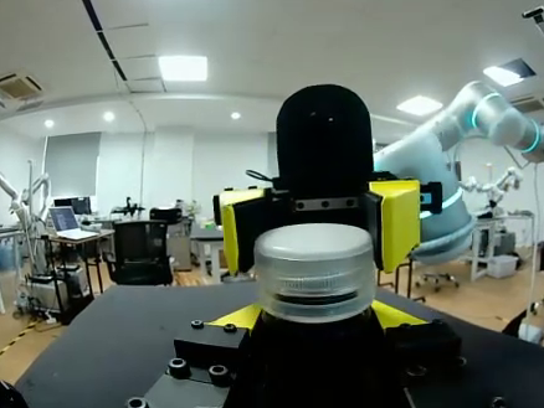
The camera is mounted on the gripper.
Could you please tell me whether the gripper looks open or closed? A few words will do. Closed around an object
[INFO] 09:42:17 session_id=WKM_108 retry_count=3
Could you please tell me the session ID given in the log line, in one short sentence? The session ID is WKM_108.
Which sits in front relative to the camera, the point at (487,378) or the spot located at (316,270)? spot located at (316,270)
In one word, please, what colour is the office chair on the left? Black
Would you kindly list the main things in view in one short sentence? In view are a gripper with yellow parts, a clear round plastic object, a dark table, a robot arm, an office chair, a laptop and ceiling lights.
